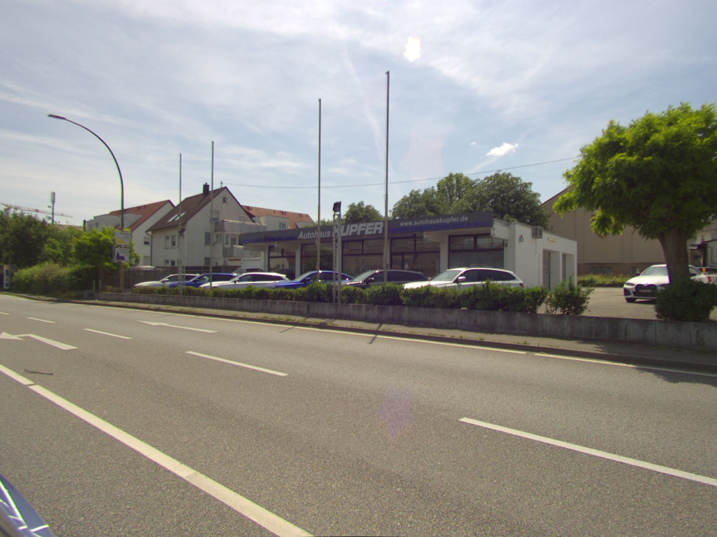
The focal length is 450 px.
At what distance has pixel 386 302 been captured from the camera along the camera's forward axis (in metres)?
12.3

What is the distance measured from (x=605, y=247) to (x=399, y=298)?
4564 centimetres

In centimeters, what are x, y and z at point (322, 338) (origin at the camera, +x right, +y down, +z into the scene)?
(-83, 158, 1032)

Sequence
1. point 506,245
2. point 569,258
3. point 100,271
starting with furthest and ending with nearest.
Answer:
point 569,258 > point 100,271 > point 506,245

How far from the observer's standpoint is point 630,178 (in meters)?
7.92

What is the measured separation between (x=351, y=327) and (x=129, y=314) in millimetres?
11359

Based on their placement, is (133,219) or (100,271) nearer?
(100,271)

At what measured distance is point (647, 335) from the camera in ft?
26.3

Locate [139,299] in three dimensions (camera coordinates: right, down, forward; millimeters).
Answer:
(-11256, 1544, 22922)

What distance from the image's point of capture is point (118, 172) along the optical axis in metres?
25.5

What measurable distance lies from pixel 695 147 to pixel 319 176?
10504 millimetres

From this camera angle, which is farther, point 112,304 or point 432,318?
point 112,304

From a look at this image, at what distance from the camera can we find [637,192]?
7.90 metres

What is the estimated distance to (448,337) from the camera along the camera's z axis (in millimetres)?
9284

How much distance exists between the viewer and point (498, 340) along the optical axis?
341 inches

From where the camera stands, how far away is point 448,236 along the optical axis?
25.2 m

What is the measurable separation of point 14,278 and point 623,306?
189ft

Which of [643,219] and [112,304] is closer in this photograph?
[643,219]

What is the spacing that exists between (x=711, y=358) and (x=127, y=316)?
17700 mm

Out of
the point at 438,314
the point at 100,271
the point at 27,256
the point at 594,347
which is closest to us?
the point at 594,347

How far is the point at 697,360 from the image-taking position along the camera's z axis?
652cm

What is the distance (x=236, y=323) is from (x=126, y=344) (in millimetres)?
4633

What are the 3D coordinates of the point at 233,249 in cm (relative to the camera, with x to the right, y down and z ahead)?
(-1359, -196, 4872)
